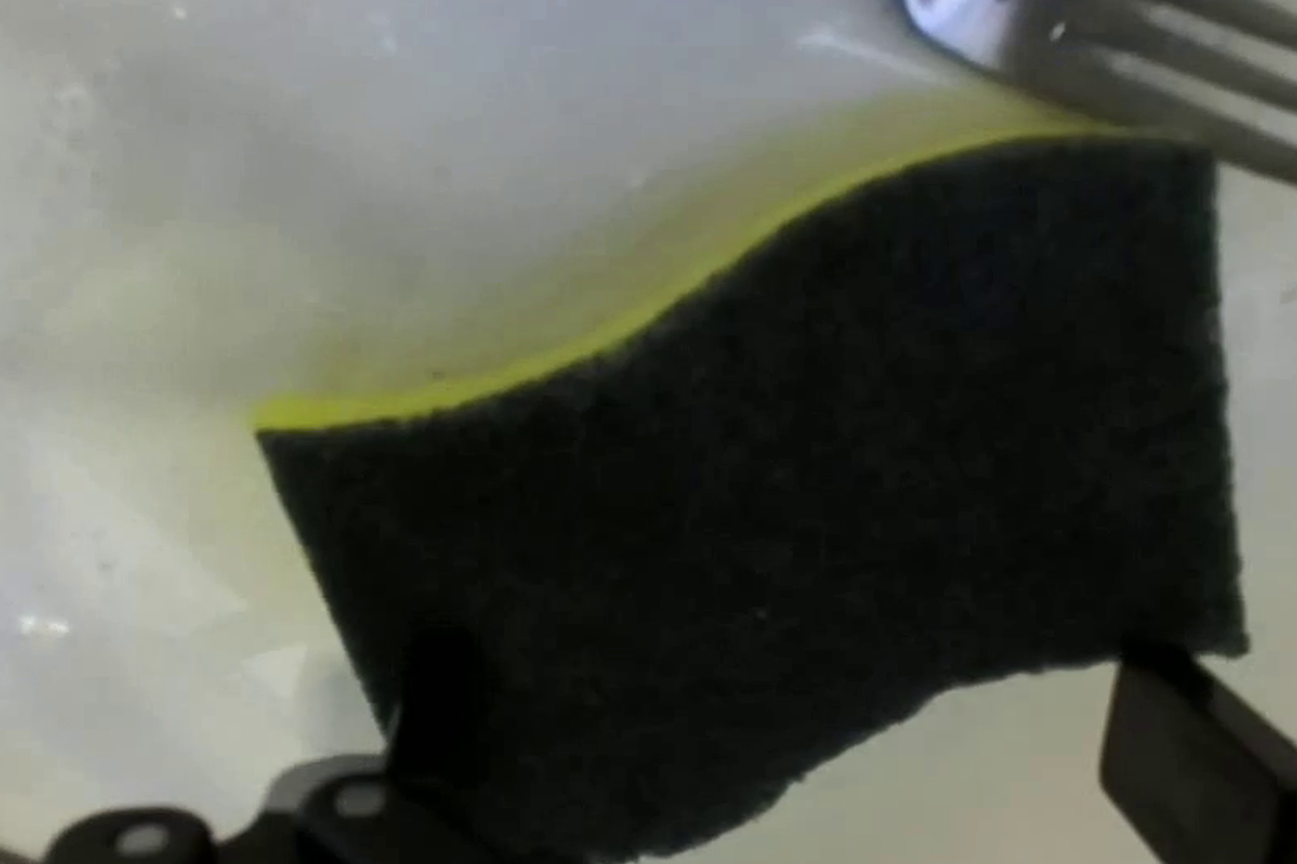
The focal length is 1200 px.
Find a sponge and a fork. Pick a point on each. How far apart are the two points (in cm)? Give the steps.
Sponge: at (844, 498), depth: about 15.0 cm
Fork: at (1041, 22), depth: about 14.5 cm
Offset across the image: about 6.1 cm
Depth offset = 15.0 - 14.5 = 0.5 cm
Distance = sqrt(offset across the image^2 + depth offset^2) = sqrt(6.1^2 + 0.5^2) = 6.1 cm
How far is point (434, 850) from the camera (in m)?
0.106
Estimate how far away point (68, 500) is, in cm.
16.4
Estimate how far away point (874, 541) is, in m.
0.152
